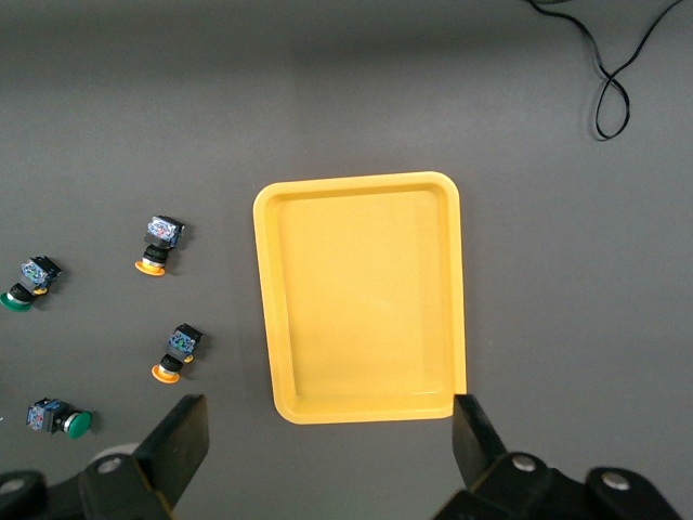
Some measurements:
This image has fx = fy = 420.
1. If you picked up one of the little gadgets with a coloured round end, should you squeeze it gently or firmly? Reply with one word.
Gently
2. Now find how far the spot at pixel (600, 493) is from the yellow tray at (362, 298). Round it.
49 cm
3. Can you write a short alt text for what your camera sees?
A robot's dark gripper hovers over a grey surface with a yellow tray and a few small gadgets beside it.
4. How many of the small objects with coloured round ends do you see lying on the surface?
Four of them
